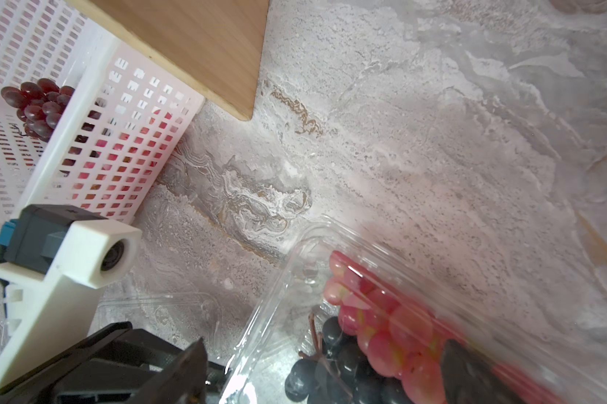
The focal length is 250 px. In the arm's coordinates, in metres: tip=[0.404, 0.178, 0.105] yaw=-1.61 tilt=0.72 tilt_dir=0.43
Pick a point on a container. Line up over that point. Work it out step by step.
Container: pixel (535, 375)
Spot straight below the gripper: (367, 311)
Gap right in the image ≈ 0.096 m
Gap up in the image ≈ -0.025 m
Image right, in the arm's axes = (cos(yaw), sin(yaw)) = (cos(-1.61), sin(-1.61)) = (-0.039, -0.999)
Image up, in the arm's axes = (-sin(yaw), cos(yaw)) = (0.999, -0.039)
Move = gap right × image right + gap up × image up = 0.096 × (-0.039, -0.999) + (-0.025) × (0.999, -0.039) = (-0.029, -0.095) m
Goal = tip + move = (0.404, 0.178) + (-0.029, -0.095) = (0.375, 0.083) m
Length of the move = √((-0.029)² + (-0.095)²) = 0.099 m
Lined up before the move (within 0.02 m)? 0.099 ≥ 0.02, so no
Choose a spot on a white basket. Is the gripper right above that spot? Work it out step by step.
White basket: pixel (96, 169)
Spot straight below the gripper: (367, 311)
Gap right in the image ≈ -0.215 m
Gap up in the image ≈ 0.103 m
Image right, in the arm's axes = (cos(yaw), sin(yaw)) = (cos(-1.61), sin(-1.61)) = (-0.039, -0.999)
Image up, in the arm's axes = (-sin(yaw), cos(yaw)) = (0.999, -0.039)
Move = gap right × image right + gap up × image up = -0.215 × (-0.039, -0.999) + 0.103 × (0.999, -0.039) = (0.111, 0.211) m
Goal = tip + move = (0.404, 0.178) + (0.111, 0.211) = (0.515, 0.389) m
Length of the move = √(0.111² + 0.211²) = 0.238 m
Lined up (within 0.02 m)? 0.238 ≥ 0.02, so no
